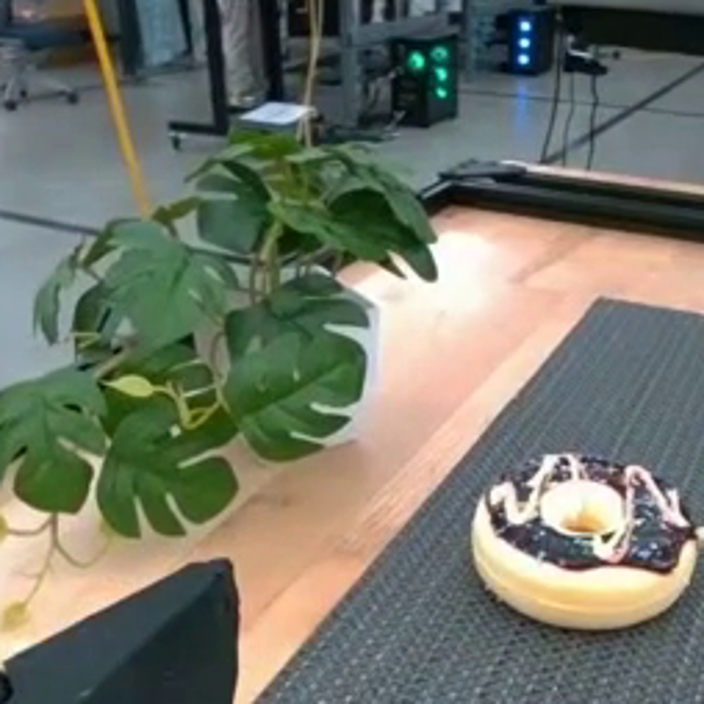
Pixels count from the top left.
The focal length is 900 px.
Is the donut at <591, 539> less than 10 centimeters wide? Reply YES or NO.

YES

To reach the potted green plant at <214, 328> in this image, which way should the donut at <591, 539> go vertically?

up

To bring the potted green plant at <214, 328> to the donut at <591, 539>, is the motion to the right or to the left in the image?

right

